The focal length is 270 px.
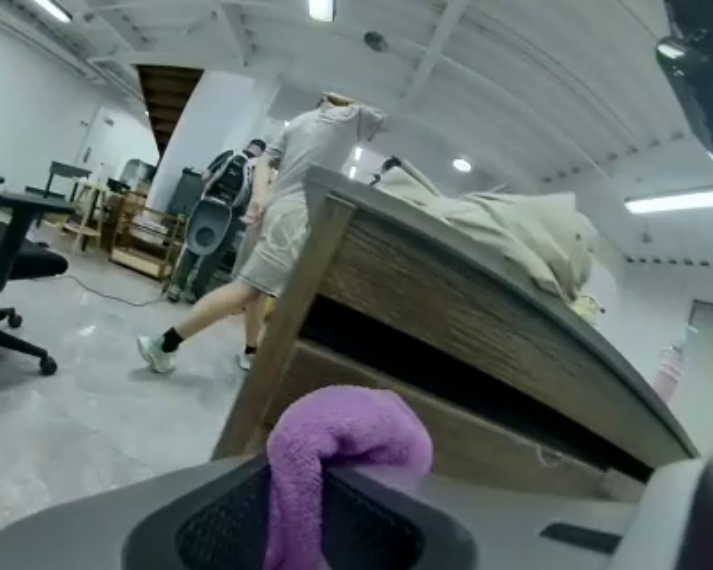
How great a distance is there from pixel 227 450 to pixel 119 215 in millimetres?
3267

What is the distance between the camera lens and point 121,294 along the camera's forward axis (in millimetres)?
1450

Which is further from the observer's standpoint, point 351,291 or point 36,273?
point 36,273

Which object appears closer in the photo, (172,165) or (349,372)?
(349,372)

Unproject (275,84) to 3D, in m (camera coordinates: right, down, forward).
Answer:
(-0.780, -2.321, 2.639)

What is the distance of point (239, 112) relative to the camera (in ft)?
8.21

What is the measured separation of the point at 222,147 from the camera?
2.66 meters

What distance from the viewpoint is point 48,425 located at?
0.37 m

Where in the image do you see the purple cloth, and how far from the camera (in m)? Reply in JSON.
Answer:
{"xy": [326, 448], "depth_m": 0.084}

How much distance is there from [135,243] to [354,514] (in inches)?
133.55

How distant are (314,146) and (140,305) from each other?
1.55 meters

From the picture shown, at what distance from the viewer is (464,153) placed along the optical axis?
114.70 inches

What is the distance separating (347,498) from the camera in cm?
7.2

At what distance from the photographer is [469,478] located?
0.18m

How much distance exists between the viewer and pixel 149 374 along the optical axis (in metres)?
0.88

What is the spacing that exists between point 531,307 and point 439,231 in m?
0.08

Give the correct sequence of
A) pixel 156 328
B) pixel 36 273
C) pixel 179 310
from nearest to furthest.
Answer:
pixel 36 273, pixel 156 328, pixel 179 310

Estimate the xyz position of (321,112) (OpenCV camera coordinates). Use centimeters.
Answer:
(-14.0, -89.5, 128.7)
